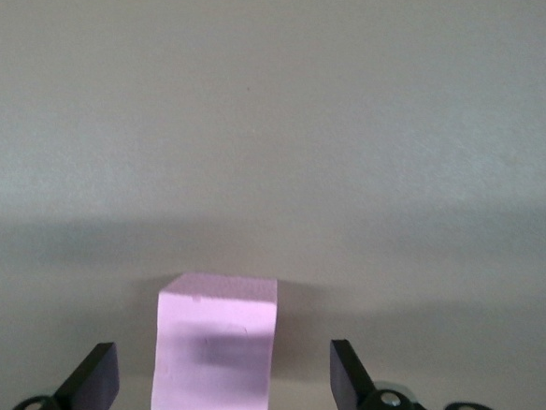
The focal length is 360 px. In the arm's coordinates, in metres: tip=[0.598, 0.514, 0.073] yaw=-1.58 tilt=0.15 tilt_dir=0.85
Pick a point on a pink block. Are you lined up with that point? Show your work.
Pink block: at (217, 348)
Where the gripper would land: (230, 334)
Offset right in the image ≈ -0.006 m
Offset up in the image ≈ -0.008 m
Image right, in the arm's axes = (cos(yaw), sin(yaw)) = (cos(-1.58), sin(-1.58)) = (-0.009, -1.000)
Image up, in the arm's axes = (-sin(yaw), cos(yaw)) = (1.000, -0.009)
Move = offset right * image right + offset up * image up = -0.006 * (-0.009, -1.000) + (-0.008) * (1.000, -0.009) = (-0.008, 0.006) m
New position = tip + move = (0.598, 0.514) + (-0.008, 0.006) = (0.590, 0.520) m
Distance to move = sqrt((-0.008)^2 + 0.006^2) = 0.010 m
Lined up (within 0.02 m)? 0.010 < 0.02, so yes
